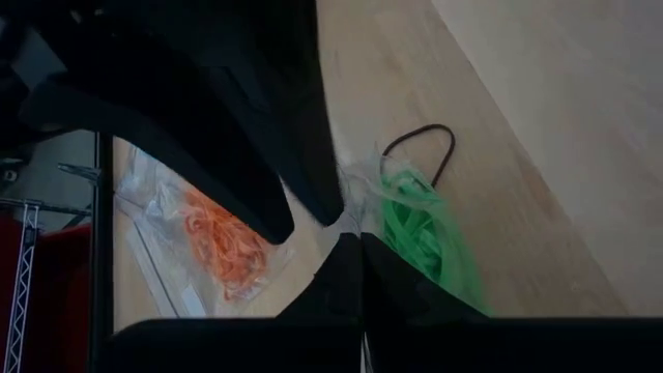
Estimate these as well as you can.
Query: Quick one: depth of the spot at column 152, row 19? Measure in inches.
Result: 2.8 in.
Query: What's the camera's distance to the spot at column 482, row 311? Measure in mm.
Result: 195 mm.
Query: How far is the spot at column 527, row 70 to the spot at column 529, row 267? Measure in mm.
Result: 122 mm.
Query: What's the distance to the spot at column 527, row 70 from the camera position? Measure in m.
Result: 0.211 m.
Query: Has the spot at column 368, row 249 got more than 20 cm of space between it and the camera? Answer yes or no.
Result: No.
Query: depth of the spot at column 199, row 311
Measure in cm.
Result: 32.0 cm.
